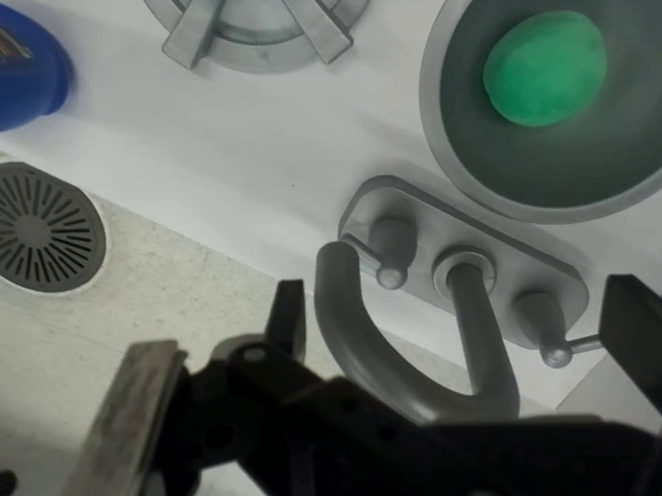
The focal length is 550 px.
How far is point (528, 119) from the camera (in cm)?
31.9
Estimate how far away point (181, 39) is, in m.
0.296
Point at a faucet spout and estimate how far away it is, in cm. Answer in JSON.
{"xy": [365, 349], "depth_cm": 19.2}
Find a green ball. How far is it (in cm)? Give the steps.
Position in the image: (548, 70)
Opposite edges: (521, 22), (572, 117)
Size in the image = sqrt((572 - 521)^2 + (117 - 22)^2) = 108 px
Real size ≈ 6.0 cm
Depth = focal length * real size / size in the image = 550 * 6.0 / 108 = 30.6 cm
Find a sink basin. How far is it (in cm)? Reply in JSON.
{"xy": [656, 151], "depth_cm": 31.2}
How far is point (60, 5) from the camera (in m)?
0.308
